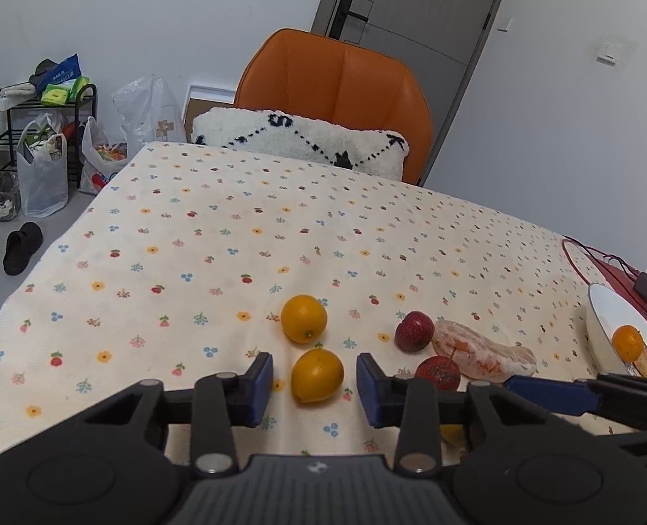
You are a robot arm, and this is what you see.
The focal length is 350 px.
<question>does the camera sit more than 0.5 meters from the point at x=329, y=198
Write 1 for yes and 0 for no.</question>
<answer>0</answer>
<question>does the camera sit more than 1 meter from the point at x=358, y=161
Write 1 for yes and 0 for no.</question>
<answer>0</answer>
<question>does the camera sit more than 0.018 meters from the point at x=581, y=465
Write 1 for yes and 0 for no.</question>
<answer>1</answer>
